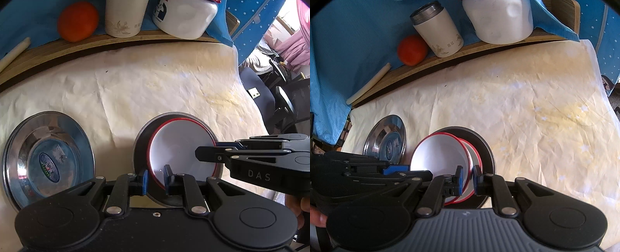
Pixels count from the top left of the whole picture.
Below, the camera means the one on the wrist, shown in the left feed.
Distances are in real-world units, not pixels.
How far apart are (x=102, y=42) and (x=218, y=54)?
259mm

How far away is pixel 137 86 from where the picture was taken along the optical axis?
25.1 centimetres

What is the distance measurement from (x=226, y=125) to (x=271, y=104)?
942 mm

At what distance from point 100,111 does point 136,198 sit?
5.59 inches

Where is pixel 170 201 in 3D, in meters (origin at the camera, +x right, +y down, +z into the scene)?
(0.017, 0.079, 0.154)

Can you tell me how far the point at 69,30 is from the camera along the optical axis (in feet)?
0.480

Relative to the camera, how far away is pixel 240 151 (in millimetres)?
114

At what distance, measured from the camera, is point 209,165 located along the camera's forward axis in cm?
16.5

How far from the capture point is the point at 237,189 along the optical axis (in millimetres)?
74

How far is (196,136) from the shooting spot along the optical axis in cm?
16.9

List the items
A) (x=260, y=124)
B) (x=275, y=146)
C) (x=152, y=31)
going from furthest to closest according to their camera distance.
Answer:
(x=260, y=124)
(x=152, y=31)
(x=275, y=146)

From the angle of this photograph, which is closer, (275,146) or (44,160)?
(275,146)

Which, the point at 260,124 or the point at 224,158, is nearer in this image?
the point at 224,158

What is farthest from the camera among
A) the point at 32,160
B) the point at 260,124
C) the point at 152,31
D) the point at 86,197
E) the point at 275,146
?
the point at 260,124

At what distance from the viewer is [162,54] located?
272 mm

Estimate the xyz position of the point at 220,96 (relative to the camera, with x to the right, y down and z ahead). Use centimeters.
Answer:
(14.1, -7.9, 29.0)

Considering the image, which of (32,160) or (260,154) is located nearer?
(260,154)

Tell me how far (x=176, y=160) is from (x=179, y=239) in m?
0.118

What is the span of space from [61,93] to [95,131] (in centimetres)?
10.0

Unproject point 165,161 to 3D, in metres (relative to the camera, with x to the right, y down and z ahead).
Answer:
(0.011, 0.031, 0.156)

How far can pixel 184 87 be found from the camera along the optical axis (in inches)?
10.89

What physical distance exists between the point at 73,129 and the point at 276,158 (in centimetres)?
22.4

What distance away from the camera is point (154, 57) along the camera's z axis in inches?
10.66
